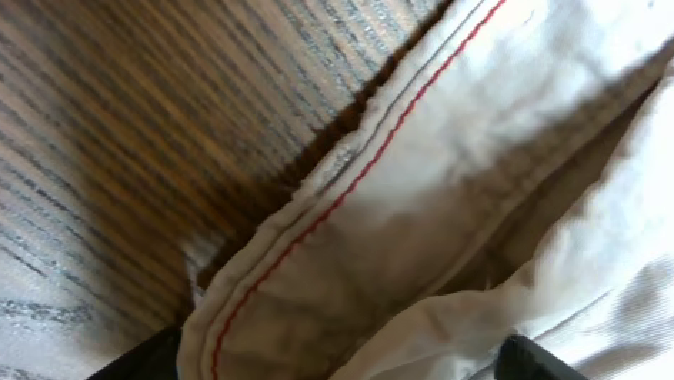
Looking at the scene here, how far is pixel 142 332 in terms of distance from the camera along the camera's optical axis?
0.093 m

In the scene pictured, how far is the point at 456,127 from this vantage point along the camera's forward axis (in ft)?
0.282

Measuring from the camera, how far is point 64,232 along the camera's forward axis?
0.271 ft

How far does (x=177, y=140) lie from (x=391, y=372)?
0.057 m

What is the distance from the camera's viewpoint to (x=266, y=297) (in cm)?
8.9

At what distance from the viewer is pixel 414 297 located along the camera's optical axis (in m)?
0.094

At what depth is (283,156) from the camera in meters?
0.087

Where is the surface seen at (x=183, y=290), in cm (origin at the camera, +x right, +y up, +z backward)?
(-3.0, -2.0, -9.2)

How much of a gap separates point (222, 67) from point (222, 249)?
0.113 ft

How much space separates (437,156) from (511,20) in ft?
0.090

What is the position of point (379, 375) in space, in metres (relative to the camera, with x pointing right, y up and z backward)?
(0.008, -0.034, -0.086)

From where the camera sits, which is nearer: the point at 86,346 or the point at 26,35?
the point at 26,35

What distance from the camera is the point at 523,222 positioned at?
9.1 centimetres

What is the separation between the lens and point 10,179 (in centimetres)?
7.8

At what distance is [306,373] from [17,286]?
0.184 feet

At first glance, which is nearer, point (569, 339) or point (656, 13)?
point (656, 13)

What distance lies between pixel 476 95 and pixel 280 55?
0.118 feet

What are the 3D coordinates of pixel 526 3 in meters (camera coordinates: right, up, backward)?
(0.033, 0.033, -0.080)

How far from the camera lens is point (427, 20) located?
8.4 centimetres

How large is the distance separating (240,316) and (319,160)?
0.109 ft

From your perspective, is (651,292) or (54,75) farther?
(651,292)
